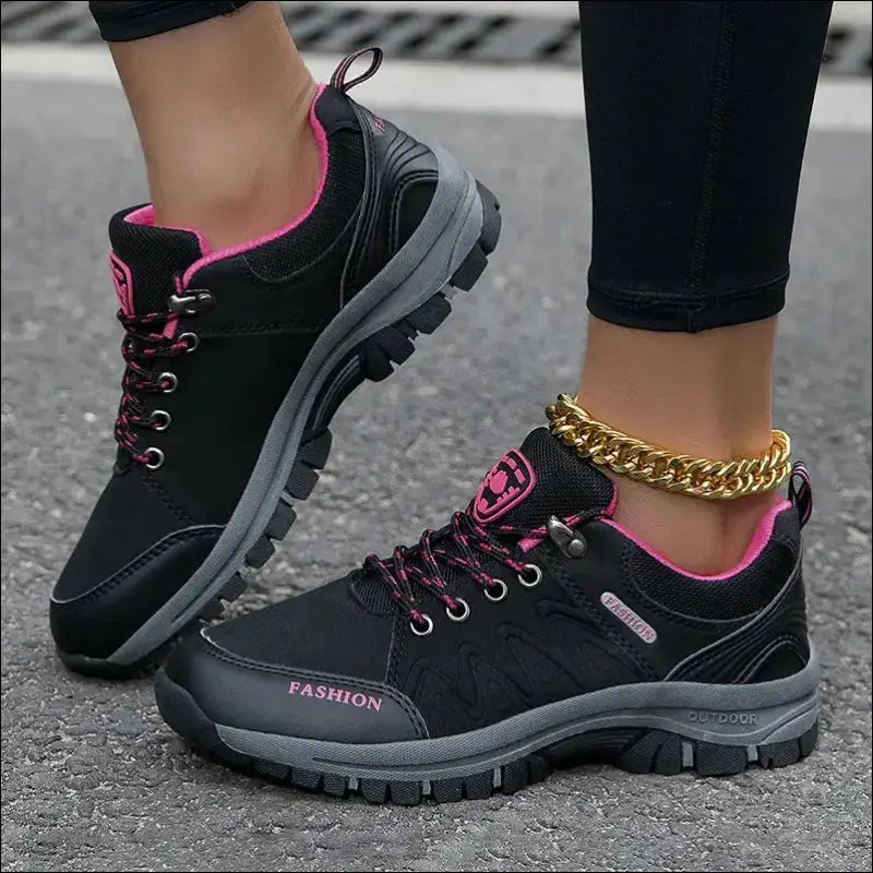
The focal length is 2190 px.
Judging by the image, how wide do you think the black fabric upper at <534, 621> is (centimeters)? 10.3
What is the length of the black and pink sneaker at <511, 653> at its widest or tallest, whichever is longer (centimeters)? 25.5
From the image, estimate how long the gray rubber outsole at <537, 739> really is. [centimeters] 24.8
